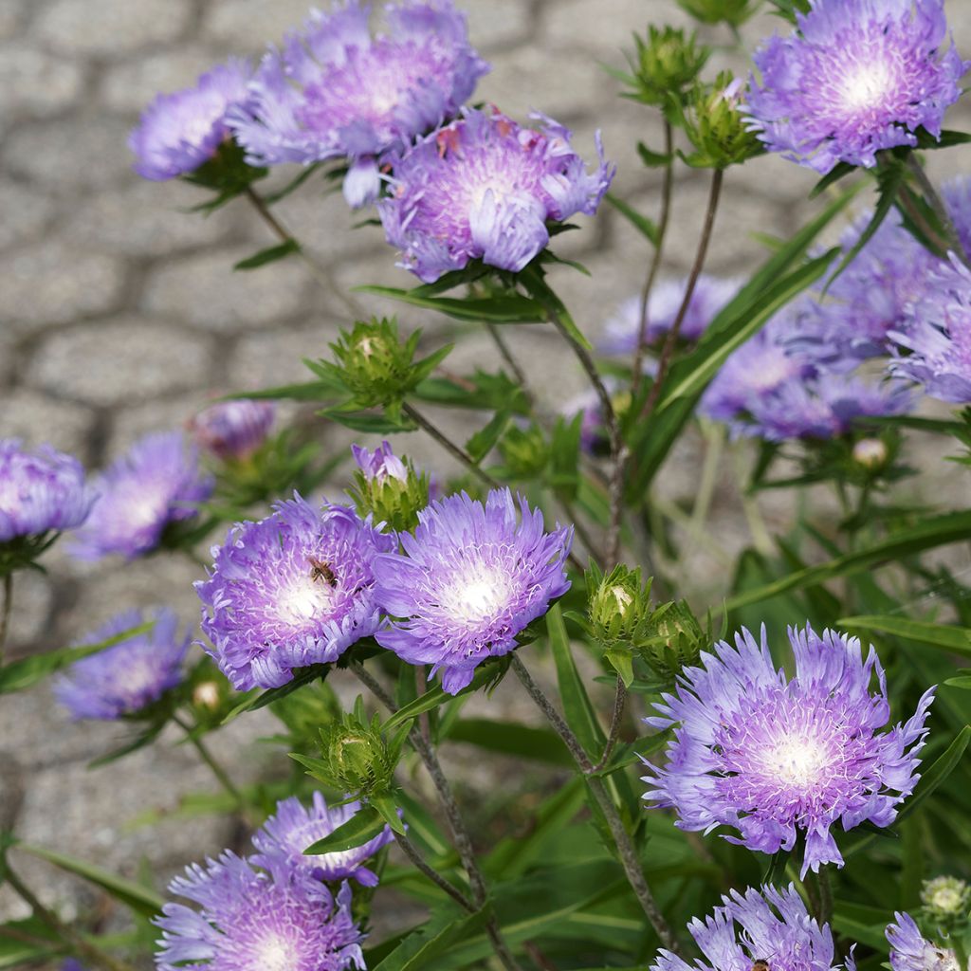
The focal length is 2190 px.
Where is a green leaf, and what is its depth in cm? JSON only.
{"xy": [467, 306], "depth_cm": 61.9}
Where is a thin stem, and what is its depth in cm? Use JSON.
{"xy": [606, 809], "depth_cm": 55.4}
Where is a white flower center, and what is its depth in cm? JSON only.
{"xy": [796, 760], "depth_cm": 51.4}
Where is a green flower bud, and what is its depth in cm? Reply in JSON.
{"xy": [719, 125], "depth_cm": 63.2}
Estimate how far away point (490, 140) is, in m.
0.624
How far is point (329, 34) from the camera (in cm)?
71.1
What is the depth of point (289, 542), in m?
0.557
